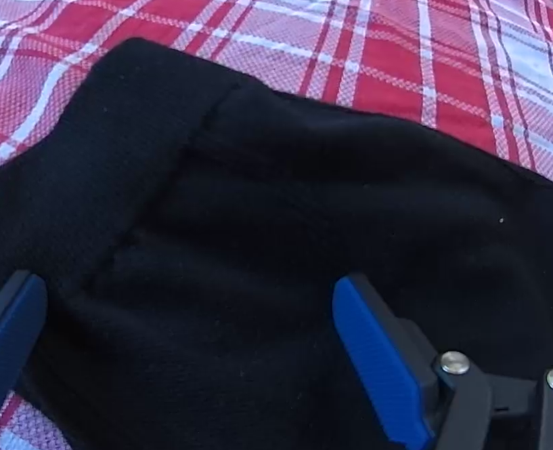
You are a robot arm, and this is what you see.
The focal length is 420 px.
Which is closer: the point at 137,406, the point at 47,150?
point at 137,406
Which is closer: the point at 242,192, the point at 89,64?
point at 242,192
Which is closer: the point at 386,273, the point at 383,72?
point at 386,273
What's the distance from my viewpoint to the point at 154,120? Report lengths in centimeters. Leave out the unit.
12.8
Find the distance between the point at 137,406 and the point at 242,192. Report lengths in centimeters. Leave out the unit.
6.8
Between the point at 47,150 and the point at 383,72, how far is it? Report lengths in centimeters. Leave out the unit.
16.2
